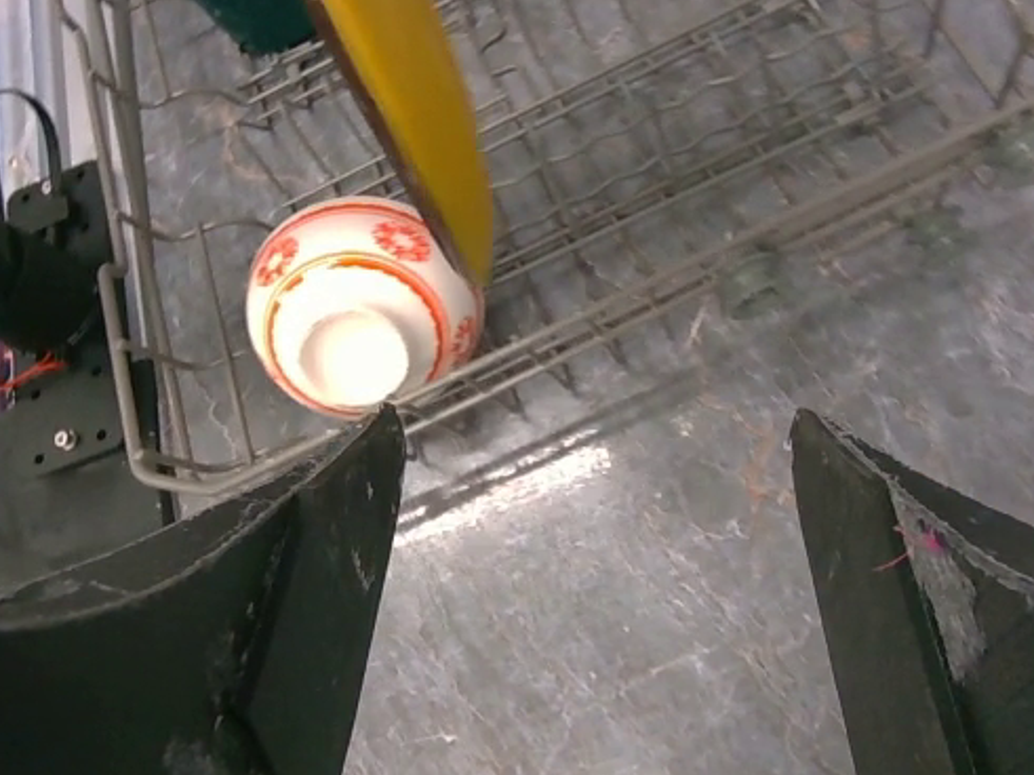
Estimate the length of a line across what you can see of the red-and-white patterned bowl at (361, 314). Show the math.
Actual size: about 9.5 cm
Opposite edges: (300, 214), (410, 391)
Size in pixels = sqrt((410 - 300)^2 + (391 - 214)^2) = 208 px
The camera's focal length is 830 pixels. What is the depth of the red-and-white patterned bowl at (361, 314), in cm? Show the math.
Depth = focal length * actual size / size in pixels = 830 * 9.5 / 208 = 37.9 cm
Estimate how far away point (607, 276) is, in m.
0.442
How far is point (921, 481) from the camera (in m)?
0.109
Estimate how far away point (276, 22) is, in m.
0.515
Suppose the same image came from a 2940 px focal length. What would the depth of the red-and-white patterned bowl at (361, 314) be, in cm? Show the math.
Depth = focal length * actual size / size in pixels = 2940 * 9.5 / 208 = 134.3 cm
